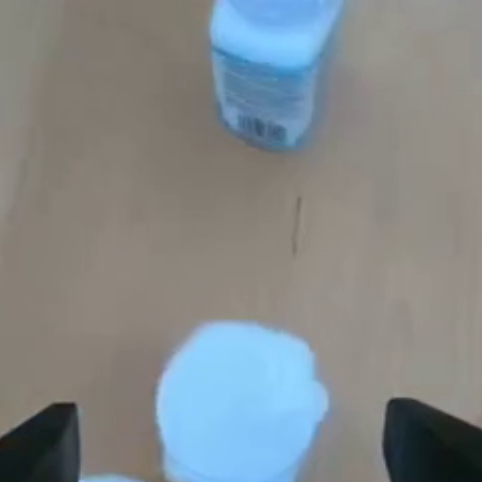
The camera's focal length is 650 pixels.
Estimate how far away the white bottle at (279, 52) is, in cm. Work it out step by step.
Physical size ≈ 3.6 cm
Edges: (211, 42), (324, 60)
Size in pixels = √((324 - 211)² + (60 - 42)²) = 114 px
Depth = focal length × physical size / size in pixels = 650 × 3.6 / 114 = 20.5 cm
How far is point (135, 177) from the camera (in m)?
0.261
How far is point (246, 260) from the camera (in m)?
0.249
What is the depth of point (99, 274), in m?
0.255
